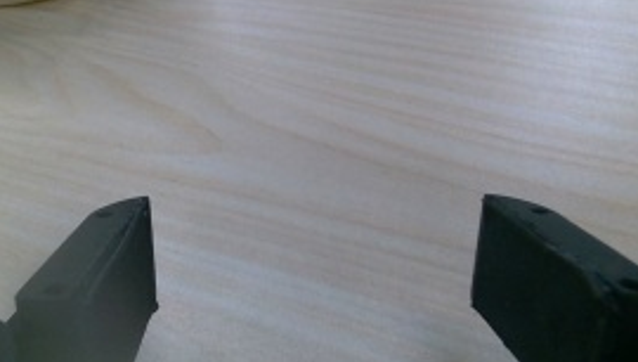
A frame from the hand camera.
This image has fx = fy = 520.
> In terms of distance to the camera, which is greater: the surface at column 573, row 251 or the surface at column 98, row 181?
That's the surface at column 98, row 181.
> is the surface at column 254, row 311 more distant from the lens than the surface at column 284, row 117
no
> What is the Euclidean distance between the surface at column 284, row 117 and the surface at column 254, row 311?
Roughly 2.7 in.
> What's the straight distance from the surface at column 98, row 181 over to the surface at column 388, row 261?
About 3.5 in.
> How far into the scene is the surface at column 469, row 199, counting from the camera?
Its depth is about 5.8 in.
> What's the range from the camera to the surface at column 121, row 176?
Approximately 6.1 in.
